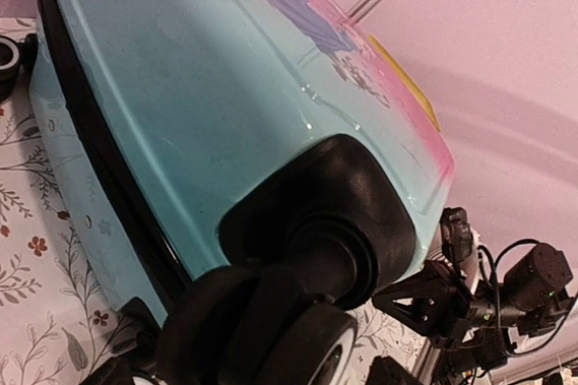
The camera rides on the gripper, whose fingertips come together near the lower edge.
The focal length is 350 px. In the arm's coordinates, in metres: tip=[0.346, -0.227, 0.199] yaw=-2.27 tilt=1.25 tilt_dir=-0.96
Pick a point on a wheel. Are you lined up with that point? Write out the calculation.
Wheel: at (297, 380)
Going straight down, the gripper lands at: (251, 377)
Gap right in the picture ≈ 0.006 m
Gap up in the picture ≈ -0.003 m
Picture right, in the arm's axes = (cos(yaw), sin(yaw)) = (cos(-2.27), sin(-2.27)) = (-0.644, -0.765)
Picture up, in the arm's axes = (-sin(yaw), cos(yaw)) = (0.765, -0.644)
Move = gap right × picture right + gap up × picture up = 0.006 × (-0.644, -0.765) + (-0.003) × (0.765, -0.644) = (-0.006, -0.003) m
New position = tip + move = (0.346, -0.227) + (-0.006, -0.003) = (0.340, -0.230) m
Length of the move = √((-0.006)² + (-0.003)²) = 0.007 m
Lined up (within 0.02 m)? 0.007 < 0.02, so yes
